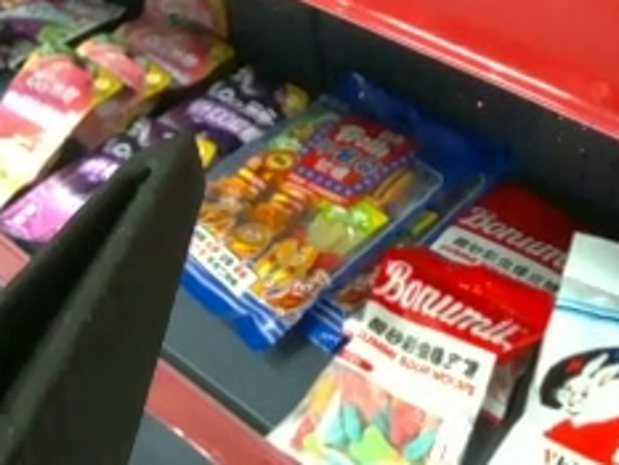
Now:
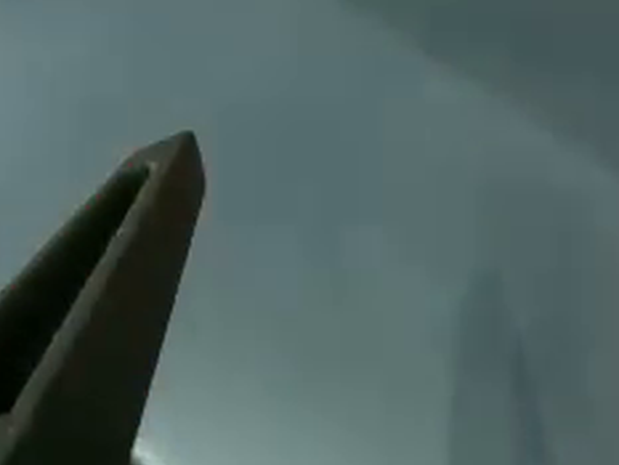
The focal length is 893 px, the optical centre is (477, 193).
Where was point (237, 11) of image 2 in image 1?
out of view
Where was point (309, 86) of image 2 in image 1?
out of view
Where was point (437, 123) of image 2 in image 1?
out of view
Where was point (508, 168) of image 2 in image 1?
out of view
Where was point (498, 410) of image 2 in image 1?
out of view
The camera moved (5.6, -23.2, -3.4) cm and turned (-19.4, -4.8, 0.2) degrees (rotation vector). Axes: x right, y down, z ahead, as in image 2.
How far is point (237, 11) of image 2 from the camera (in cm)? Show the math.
Same point in image 1: out of view, so can't triangulate
Estimated depth ≈ 27.3 cm
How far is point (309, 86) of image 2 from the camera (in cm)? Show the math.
Same point in image 1: out of view, so can't triangulate
Estimated depth ≈ 25.8 cm
